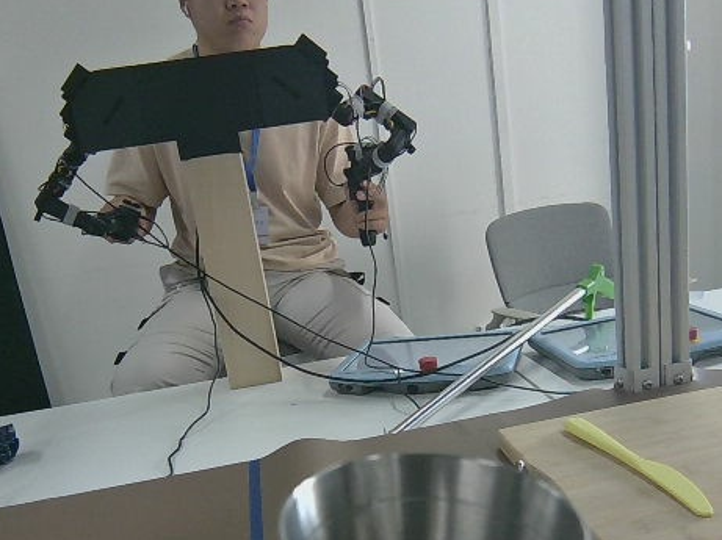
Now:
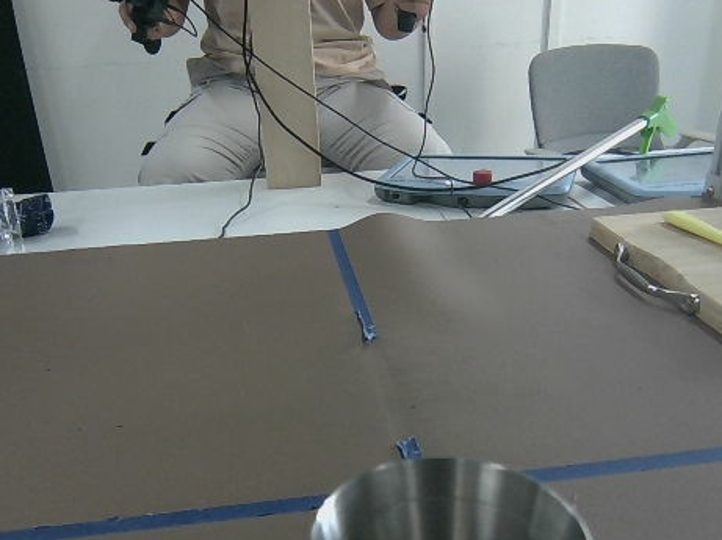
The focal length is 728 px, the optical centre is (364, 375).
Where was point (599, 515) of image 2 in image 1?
out of view
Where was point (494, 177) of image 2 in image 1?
[439, 363]
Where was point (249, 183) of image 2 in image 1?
[209, 387]
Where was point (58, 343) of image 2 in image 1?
out of view
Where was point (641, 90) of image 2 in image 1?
[596, 241]
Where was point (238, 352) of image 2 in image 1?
out of view
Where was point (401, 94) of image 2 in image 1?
[360, 279]
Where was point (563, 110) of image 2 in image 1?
[524, 269]
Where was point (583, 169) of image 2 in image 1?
[530, 342]
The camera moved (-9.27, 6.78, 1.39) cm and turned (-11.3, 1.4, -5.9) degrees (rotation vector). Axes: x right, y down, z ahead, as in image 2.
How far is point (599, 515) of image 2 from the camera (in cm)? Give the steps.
In image 1: out of view, so can't triangulate
Depth ~ 30.5 cm
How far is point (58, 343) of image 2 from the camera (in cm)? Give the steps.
In image 1: out of view, so can't triangulate
Depth ~ 47.6 cm
